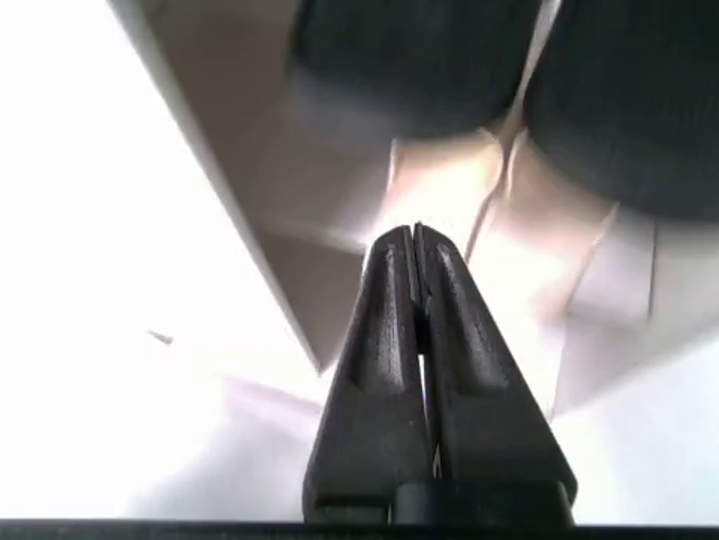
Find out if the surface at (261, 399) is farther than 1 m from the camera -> No
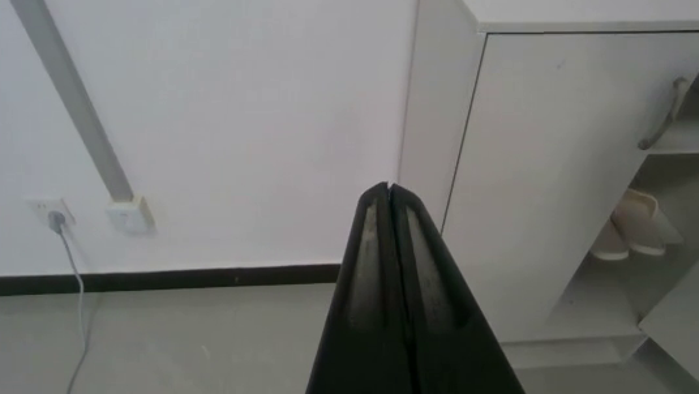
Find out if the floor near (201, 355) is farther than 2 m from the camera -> No
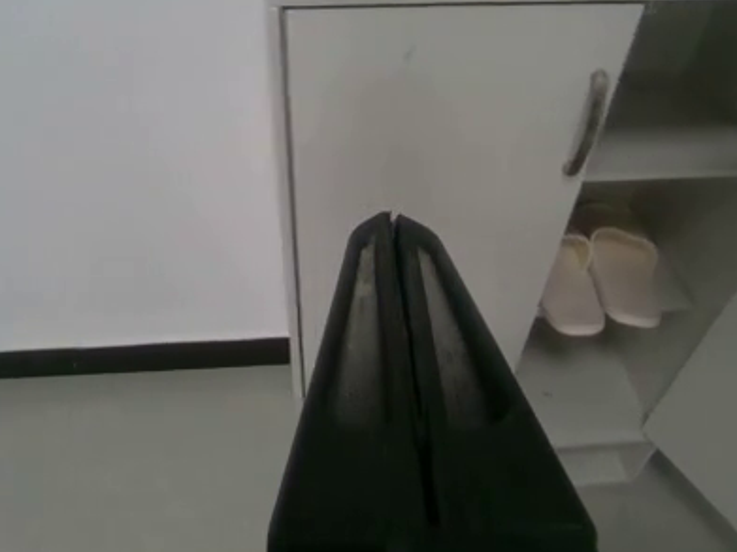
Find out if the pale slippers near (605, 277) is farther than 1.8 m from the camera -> No
